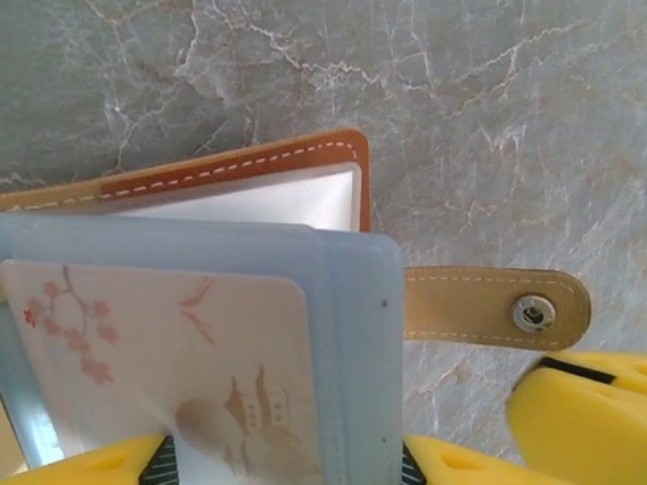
Operator: does the metal snap at x=534, y=311 fall within 10cm of gripper tips
(yes/no)
Robot: Yes.
